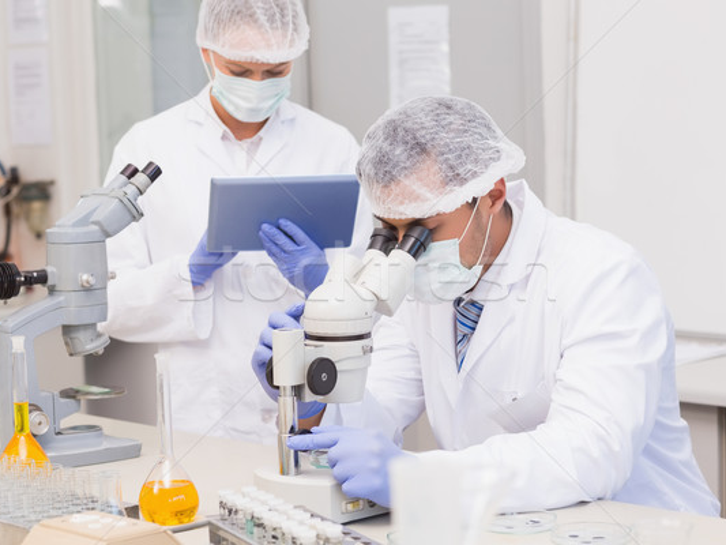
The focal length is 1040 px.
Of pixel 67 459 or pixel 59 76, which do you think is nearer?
pixel 67 459

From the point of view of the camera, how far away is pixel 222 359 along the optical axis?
2.47 meters

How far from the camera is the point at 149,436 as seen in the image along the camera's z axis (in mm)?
2005

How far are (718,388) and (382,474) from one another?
3.94 ft

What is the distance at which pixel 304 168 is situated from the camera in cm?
252

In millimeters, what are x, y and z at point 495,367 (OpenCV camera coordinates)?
(221, 159, 1736)

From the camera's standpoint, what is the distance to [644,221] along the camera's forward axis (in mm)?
2882

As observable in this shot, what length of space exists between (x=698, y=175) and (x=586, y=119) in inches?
14.5

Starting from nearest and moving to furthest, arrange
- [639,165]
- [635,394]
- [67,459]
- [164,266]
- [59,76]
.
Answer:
[635,394]
[67,459]
[164,266]
[639,165]
[59,76]

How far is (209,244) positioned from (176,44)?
178 cm

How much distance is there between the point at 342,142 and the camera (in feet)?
8.47

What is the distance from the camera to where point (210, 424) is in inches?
96.9

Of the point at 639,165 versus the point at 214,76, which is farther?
the point at 639,165

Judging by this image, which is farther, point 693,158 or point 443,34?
point 443,34

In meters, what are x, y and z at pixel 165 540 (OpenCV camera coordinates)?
(-0.23, 0.31, 1.21)

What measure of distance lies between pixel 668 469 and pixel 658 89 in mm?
1421

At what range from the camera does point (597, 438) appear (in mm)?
1472

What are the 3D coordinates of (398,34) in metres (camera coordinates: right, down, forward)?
(0.12, -0.79, 3.46)

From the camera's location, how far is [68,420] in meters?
2.08

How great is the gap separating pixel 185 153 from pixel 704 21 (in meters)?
1.39

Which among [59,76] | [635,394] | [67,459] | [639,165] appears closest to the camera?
[635,394]

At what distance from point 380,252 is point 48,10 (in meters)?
2.63

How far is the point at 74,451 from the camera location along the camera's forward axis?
1795mm
